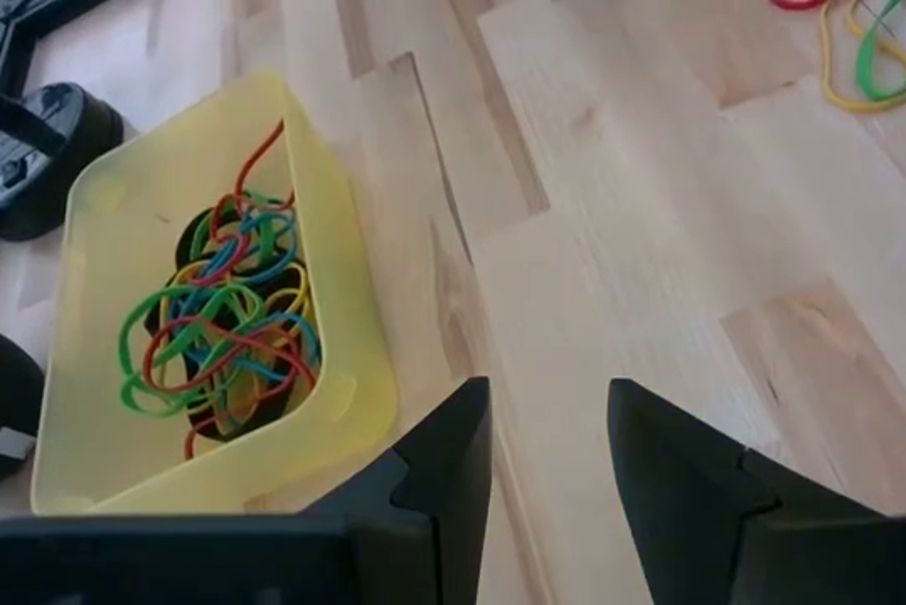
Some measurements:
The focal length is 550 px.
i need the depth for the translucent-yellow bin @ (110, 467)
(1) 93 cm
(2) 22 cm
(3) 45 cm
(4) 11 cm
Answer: (2)
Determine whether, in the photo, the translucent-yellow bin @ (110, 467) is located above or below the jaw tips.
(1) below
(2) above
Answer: (1)
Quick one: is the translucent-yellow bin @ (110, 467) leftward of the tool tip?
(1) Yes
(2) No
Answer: (1)
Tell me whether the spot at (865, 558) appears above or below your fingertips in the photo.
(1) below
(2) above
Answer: (1)
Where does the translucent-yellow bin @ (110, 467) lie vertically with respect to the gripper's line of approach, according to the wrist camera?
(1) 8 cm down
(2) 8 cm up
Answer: (1)
